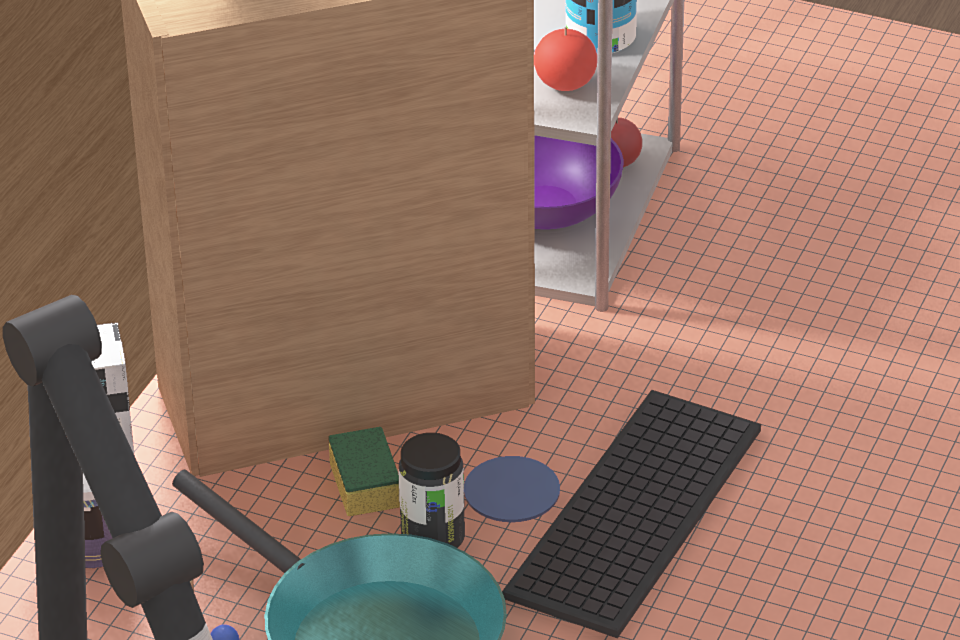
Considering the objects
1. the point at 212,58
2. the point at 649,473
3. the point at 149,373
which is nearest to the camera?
the point at 212,58

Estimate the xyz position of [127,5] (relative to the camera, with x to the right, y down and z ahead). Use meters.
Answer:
(-0.350, -0.312, 3.265)

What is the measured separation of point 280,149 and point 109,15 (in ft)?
8.40

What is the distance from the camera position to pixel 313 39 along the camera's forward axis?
3202mm

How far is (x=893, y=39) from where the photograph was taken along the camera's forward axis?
413.1cm

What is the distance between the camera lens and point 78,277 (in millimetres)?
5174

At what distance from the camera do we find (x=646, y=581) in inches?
131.36

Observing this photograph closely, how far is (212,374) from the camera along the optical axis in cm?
341.4

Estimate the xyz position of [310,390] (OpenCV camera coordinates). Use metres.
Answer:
(-0.179, 0.074, 3.468)

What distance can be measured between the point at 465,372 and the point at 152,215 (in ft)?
1.26

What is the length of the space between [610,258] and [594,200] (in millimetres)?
70

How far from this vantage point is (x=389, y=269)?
3.40 m

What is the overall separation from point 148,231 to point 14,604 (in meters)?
0.41

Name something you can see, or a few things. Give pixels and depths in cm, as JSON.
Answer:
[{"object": "sponge", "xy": [364, 471], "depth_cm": 343.5}, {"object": "coaster", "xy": [511, 489], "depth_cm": 346.5}]

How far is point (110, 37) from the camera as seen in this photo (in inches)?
224.73

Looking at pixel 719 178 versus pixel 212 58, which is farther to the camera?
pixel 719 178

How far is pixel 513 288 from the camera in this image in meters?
3.47

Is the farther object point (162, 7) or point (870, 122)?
point (870, 122)
